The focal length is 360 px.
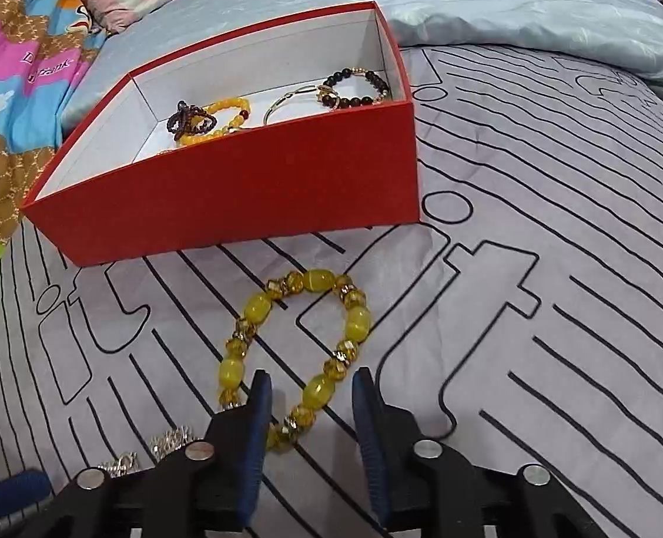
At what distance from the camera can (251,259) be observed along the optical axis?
0.595ft

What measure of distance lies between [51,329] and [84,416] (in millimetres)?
78

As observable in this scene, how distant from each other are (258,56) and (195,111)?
7.2 cm

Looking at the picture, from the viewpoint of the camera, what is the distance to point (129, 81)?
0.27 m

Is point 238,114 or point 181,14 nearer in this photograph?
point 238,114

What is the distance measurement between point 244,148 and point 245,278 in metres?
0.07

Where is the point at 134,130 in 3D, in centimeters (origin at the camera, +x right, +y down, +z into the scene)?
(-17.7, -13.0, 28.1)

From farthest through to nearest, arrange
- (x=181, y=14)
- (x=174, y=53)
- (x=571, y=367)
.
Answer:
1. (x=181, y=14)
2. (x=174, y=53)
3. (x=571, y=367)

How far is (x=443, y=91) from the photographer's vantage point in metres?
0.24

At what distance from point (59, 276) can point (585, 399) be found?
0.32 metres

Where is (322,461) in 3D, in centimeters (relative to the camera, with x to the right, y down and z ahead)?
(-0.2, 7.2, 12.2)

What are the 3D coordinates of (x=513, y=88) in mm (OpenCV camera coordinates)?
(141, -140, 230)

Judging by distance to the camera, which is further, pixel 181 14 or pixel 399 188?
pixel 181 14

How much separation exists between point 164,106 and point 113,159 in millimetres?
83

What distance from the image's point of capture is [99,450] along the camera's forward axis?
0.14 m

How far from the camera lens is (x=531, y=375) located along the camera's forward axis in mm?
122

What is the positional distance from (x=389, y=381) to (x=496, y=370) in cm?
4.3

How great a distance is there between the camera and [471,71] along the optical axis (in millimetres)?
252

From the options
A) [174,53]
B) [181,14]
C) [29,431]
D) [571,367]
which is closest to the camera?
[571,367]

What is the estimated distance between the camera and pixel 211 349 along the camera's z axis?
15.7cm

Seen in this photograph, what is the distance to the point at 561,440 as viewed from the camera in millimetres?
105

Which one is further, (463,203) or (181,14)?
(181,14)

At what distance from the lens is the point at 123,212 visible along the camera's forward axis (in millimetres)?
169
